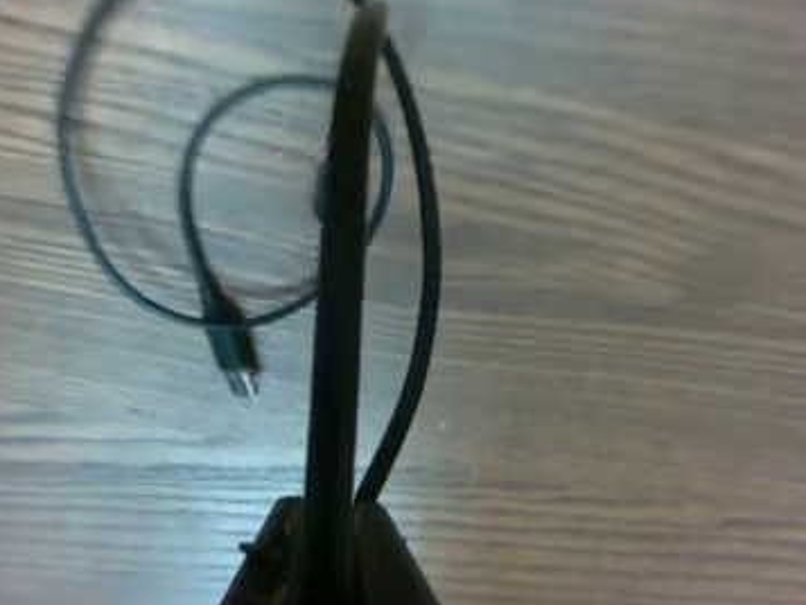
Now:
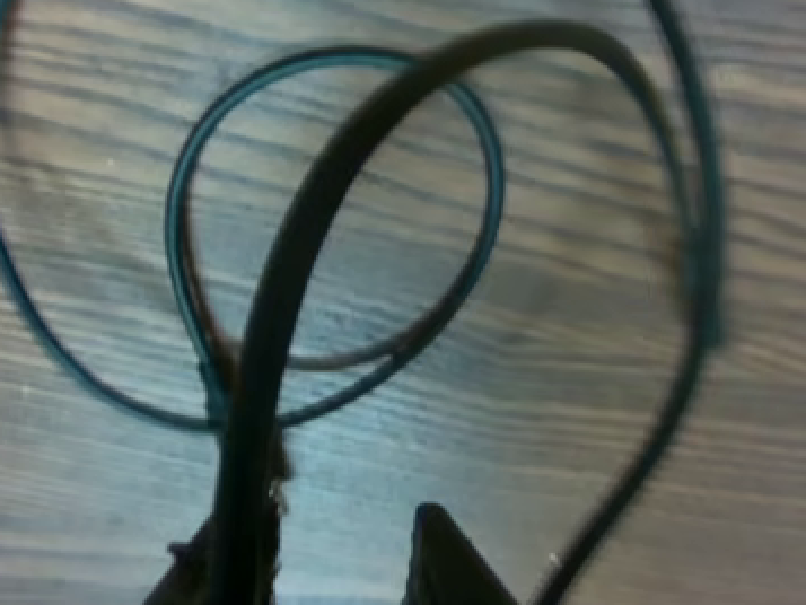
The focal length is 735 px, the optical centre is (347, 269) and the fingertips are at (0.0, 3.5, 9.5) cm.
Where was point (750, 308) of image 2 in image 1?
[552, 240]
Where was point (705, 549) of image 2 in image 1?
[544, 414]
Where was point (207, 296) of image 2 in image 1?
[203, 240]
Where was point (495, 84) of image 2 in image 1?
[381, 98]
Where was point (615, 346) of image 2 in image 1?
[472, 268]
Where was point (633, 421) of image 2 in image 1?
[487, 320]
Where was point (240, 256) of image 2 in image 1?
[226, 212]
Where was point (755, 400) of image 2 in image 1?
[565, 302]
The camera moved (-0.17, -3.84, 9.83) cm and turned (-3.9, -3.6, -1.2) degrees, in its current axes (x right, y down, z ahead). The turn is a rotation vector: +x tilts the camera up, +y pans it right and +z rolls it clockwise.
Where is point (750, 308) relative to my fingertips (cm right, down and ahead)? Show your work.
In image 1: (552, 240)
Lens distortion: small
Without the rotation = (552, 240) rotated by (3.9, 3.6, 1.2) degrees = (605, 193)
Shift in x = 605 - 750 = -145 px
Pixels from centre = 605 - 347 = 258 px
Depth = (focal length × move right - pixels from centre × move ahead) / shift = (735 × (-0.17) - 258 × 9.83) / (-145) = (-124.95 - 2536.14) / (-145) = -2661.09 / (-145) = 18.4 cm
Right of the camera = (x - centre x) × depth / focal length = (750 - 347) × 18.4 / 735 = 10.1 cm
Down from the camera = (y - centre y) × depth / focal length = (308 - 269) × 18.4 / 735 = 1.0 cm
Offset = (right, down, depth) - fingertips = (10.1, 1.0, 18.4) - (0.0, 3.5, 9.5) = (10.1, -2.5, 8.9) cm
Is that point where the fingertips would close? no
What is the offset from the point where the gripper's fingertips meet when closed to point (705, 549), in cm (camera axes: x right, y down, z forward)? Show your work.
In image 1: (544, 414)
Lens distortion: small
Without the rotation = (544, 414) rotated by (3.9, 3.6, 1.2) degrees = (589, 369)
Shift in y = 369 - 549 = -180 px
Pixels from centre = 369 - 269 = 100 px
Depth = (focal length × move down - pixels from centre × move ahead) / shift = (735 × (-3.84) - 100 × 9.83) / (-180) = (-2822.4 - 983) / (-180) = -3805.4 / (-180) = 21.1 cm
Right of the camera = (x - centre x) × depth / focal length = (705 - 347) × 21.1 / 735 = 10.3 cm
Down from the camera = (y - centre y) × depth / focal length = (549 - 269) × 21.1 / 735 = 8.0 cm
Offset = (right, down, depth) - fingertips = (10.3, 8.0, 21.1) - (0.0, 3.5, 9.5) = (10.3, 4.5, 11.6) cm
Is that point where the fingertips would close? no
